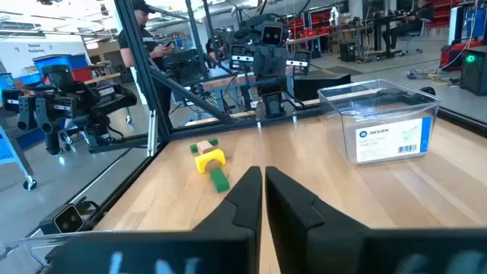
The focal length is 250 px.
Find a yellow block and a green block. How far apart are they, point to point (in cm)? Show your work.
Yellow block: pixel (214, 155), depth ≈ 54.2 cm
Green block: pixel (218, 178), depth ≈ 47.7 cm
Gap across the image ≈ 4.2 cm
Depth gap = 54.2 - 47.7 = 6.5 cm
Total distance = sqrt(gap across the image^2 + depth gap^2) = sqrt(4.2^2 + 6.5^2) = 7.7 cm
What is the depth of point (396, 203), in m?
0.33
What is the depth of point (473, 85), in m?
2.85
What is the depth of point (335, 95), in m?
0.63
